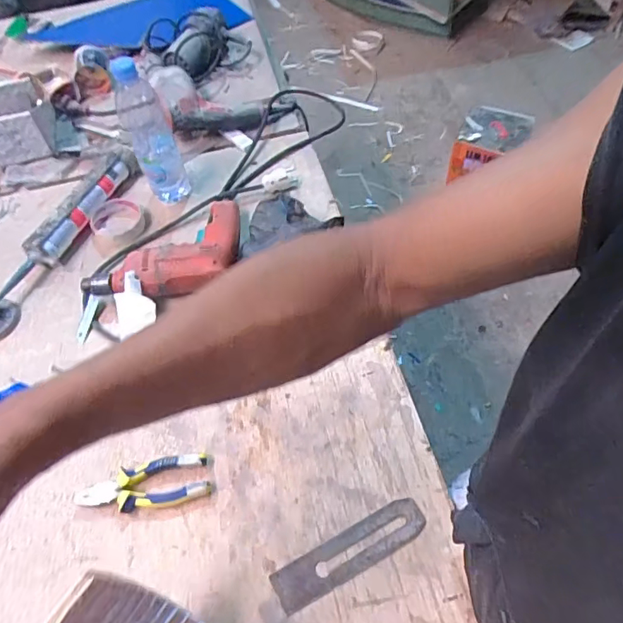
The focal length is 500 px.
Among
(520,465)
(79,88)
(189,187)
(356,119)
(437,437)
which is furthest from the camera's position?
(356,119)

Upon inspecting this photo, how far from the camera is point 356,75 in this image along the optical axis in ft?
7.555

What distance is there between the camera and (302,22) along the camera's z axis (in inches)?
102.26

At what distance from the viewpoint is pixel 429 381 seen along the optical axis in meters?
1.481

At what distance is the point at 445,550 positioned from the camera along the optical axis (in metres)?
0.557

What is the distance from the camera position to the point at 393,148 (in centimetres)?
203.6

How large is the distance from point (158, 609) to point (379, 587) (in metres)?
0.228

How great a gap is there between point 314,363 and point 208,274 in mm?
405

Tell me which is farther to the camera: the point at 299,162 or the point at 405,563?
the point at 299,162

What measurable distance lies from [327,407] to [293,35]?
2530 mm

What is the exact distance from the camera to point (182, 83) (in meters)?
0.887

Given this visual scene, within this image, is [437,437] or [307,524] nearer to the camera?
[307,524]

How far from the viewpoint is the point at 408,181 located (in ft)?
6.634

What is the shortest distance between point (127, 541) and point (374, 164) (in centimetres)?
174.4

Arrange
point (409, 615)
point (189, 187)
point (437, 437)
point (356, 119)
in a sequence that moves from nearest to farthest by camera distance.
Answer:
1. point (409, 615)
2. point (189, 187)
3. point (437, 437)
4. point (356, 119)

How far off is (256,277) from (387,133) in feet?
6.286

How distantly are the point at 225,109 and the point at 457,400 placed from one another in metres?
1.022

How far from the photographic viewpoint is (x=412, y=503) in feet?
1.901

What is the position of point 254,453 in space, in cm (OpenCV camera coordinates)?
(-7.0, 17.5, 61.8)

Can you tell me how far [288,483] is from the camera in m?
0.601

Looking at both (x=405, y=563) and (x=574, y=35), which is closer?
(x=405, y=563)

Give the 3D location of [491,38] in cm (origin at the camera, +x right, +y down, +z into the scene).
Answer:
(82.8, -125.8, 231.1)

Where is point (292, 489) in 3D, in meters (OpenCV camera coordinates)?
(-0.023, 0.212, 0.596)
